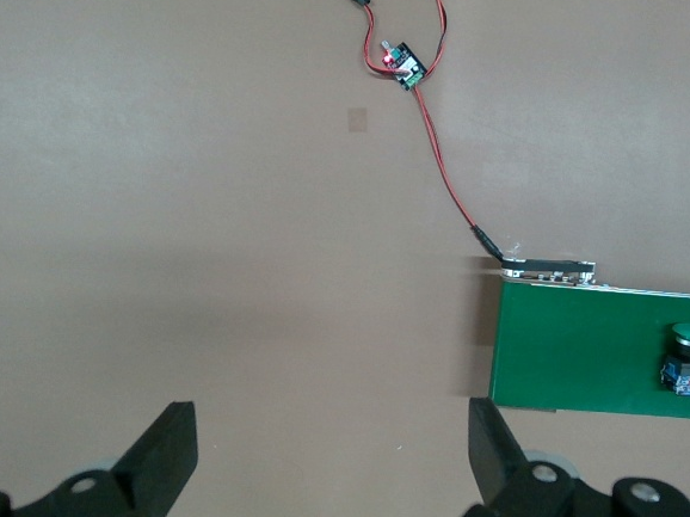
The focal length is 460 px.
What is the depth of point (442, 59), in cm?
57.4
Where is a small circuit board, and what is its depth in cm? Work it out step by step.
Location: (399, 57)
Edges: (386, 41), (417, 82)
Apparent size = √((417 - 386)² + (82 - 41)²) = 51 px
True size ≈ 6.4 cm
Distance from the camera = focal length · true size / apparent size = 460 · 6.4 / 51 = 57.7 cm
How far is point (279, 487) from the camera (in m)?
0.627
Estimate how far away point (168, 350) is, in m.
0.608
